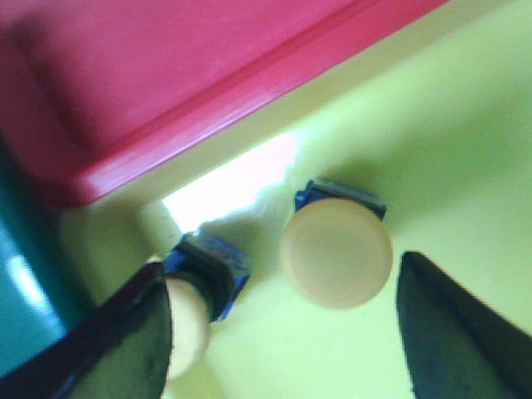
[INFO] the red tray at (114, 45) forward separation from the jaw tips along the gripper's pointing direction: 15.4cm.
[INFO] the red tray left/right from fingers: 8.6cm to the left.
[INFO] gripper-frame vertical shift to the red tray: 3.7cm up.
